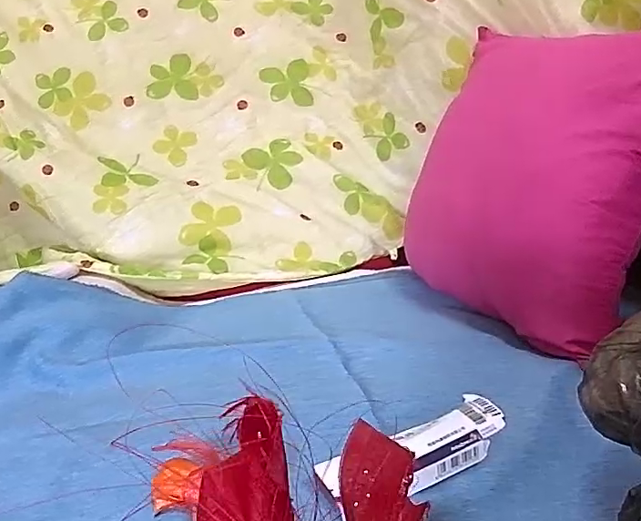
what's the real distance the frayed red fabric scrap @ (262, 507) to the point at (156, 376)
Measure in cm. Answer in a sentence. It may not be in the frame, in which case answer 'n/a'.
I'd say 44.5 cm.
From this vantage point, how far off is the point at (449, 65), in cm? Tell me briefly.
About 81.8 cm.
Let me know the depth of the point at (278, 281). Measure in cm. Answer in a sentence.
The point at (278, 281) sits about 82.5 cm away.
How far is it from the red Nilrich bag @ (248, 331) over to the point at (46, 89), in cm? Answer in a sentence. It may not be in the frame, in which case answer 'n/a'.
n/a
